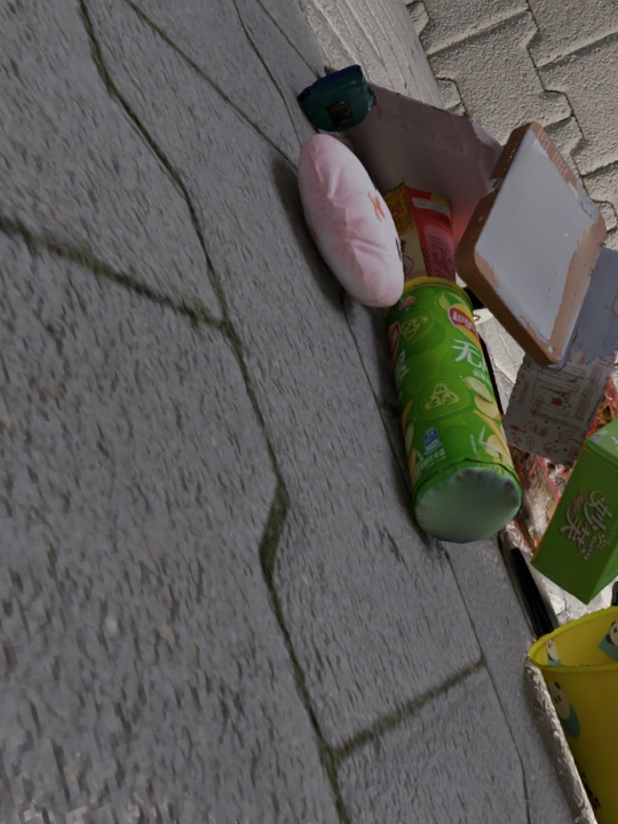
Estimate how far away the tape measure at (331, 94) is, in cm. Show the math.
Opposite edges: (304, 116), (369, 84)
Real span parallel to the image plane ≈ 5.9 cm
Span in the image = √((369 - 304)² + (116 - 84)²) = 72 px
Focal length ≈ 1050 px
Depth = focal length · real span / span in the image = 1050 · 5.9 / 72 = 86.0 cm
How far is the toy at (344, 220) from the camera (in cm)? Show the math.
Opposite edges: (309, 138), (393, 305)
Real span parallel to the image plane ≈ 12.9 cm
Span in the image = √((393 - 309)² + (305 - 138)²) = 187 px
Depth = focal length · real span / span in the image = 1050 · 12.9 / 187 = 72.4 cm
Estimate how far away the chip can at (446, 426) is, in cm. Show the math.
Opposite edges: (427, 277), (471, 543)
Real span parallel to the image plane ≈ 18.9 cm
Span in the image = √((471 - 427)² + (543 - 277)²) = 270 px
Depth = focal length · real span / span in the image = 1050 · 18.9 / 270 = 73.5 cm
